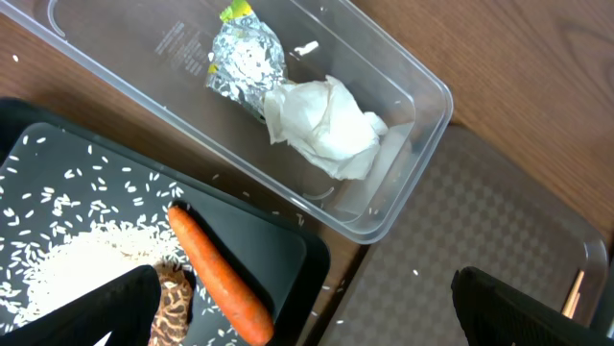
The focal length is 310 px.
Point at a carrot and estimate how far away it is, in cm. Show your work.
Pixel: (246, 312)
Endpoints: (205, 285), (229, 266)
Apparent size = sqrt((229 - 205)^2 + (285 - 266)^2) = 31 px
Actual size: about 2.4 cm
Depth = focal length * actual size / apparent size = 310 * 2.4 / 31 = 24.0 cm
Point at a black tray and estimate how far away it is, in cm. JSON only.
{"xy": [263, 243], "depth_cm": 28.4}
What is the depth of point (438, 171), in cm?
33.5
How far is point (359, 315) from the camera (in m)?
0.307
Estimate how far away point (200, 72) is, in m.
0.274
